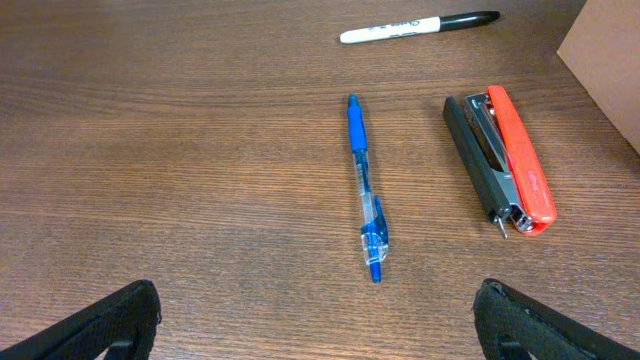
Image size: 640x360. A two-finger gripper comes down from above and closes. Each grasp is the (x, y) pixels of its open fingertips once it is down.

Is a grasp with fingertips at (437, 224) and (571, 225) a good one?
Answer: No

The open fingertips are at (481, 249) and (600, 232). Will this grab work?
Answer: No

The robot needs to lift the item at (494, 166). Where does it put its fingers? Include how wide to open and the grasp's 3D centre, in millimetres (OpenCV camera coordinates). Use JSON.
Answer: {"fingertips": [[448, 168], [539, 155]], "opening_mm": 59, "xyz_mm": [113, -12, 210]}

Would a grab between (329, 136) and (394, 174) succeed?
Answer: Yes

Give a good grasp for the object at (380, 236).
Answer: [[339, 179], [388, 174]]

